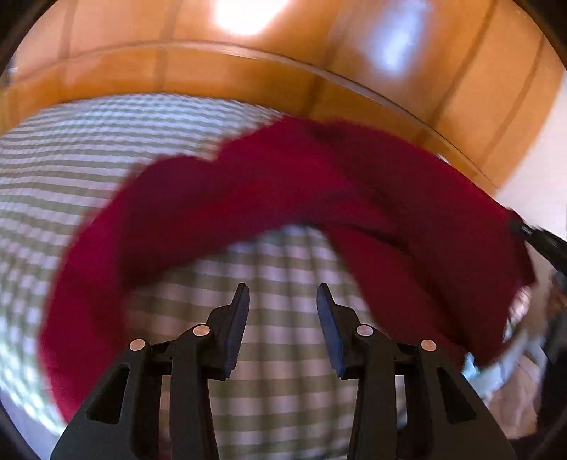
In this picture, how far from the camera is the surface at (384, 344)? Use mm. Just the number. 68
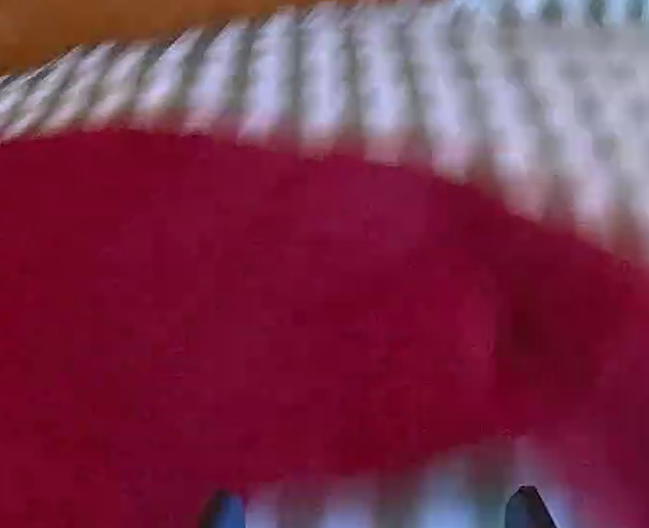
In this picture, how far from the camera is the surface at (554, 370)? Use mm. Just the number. 188
